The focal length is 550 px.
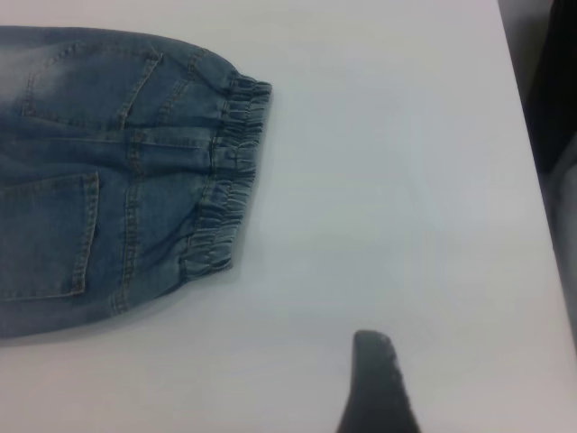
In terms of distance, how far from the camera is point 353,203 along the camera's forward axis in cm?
48.0

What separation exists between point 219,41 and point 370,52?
165mm

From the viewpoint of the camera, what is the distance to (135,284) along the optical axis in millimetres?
441

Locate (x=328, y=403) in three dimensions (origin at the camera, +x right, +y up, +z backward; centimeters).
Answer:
(3.2, -13.0, -39.2)

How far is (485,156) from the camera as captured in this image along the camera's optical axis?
497 millimetres

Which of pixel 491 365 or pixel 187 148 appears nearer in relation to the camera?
pixel 491 365

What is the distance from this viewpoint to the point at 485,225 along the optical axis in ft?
1.51

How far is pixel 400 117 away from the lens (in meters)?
0.53

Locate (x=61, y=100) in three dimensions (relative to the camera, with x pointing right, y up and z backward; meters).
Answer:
(-0.222, 0.121, -0.555)

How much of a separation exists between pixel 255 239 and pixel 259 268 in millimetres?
28

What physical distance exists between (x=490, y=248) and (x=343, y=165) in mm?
145

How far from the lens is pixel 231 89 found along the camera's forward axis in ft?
1.75

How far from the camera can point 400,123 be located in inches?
20.63

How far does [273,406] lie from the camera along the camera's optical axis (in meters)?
0.39

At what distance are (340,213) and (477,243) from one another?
11.4cm

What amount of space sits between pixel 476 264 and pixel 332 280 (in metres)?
0.12

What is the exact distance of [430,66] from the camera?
1.839 ft

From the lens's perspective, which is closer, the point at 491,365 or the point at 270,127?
the point at 491,365

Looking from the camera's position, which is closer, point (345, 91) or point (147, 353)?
point (147, 353)

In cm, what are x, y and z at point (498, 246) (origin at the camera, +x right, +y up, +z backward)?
(17.4, -2.1, -44.8)
